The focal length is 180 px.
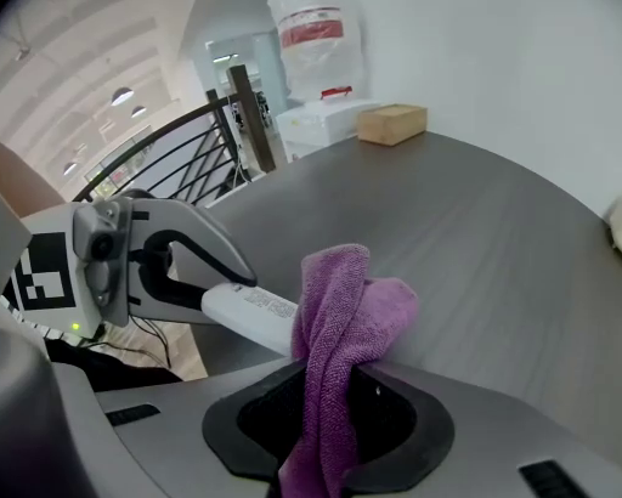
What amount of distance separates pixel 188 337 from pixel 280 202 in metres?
1.19

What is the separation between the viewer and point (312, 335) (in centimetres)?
9.8

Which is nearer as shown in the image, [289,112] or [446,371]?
[446,371]

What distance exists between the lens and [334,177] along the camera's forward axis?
1.202 feet

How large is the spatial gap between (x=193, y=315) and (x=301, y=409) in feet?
0.37

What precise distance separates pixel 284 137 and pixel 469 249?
0.73 metres

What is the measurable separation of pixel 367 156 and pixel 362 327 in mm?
437

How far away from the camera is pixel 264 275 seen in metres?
0.23

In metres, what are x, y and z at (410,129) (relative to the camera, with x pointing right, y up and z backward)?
(0.282, 0.362, -0.451)

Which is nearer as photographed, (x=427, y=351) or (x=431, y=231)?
(x=427, y=351)

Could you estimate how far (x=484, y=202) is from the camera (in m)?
0.24

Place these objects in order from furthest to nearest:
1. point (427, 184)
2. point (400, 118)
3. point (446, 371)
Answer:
point (400, 118), point (427, 184), point (446, 371)

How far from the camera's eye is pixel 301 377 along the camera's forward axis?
0.08m

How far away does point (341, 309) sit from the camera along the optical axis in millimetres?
100

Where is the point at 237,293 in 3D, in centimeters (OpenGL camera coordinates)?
(-5.9, -3.5, -14.0)

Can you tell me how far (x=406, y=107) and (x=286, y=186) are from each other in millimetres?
473

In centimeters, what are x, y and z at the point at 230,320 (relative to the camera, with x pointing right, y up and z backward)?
(-6.0, -5.1, -12.4)

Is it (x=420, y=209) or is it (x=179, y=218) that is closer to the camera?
(x=179, y=218)

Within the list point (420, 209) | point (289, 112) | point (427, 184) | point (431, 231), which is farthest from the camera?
point (289, 112)

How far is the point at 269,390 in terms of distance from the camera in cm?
6.1

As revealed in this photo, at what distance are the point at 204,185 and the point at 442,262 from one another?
262.0cm

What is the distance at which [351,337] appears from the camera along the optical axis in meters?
0.09

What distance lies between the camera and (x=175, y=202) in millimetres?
117
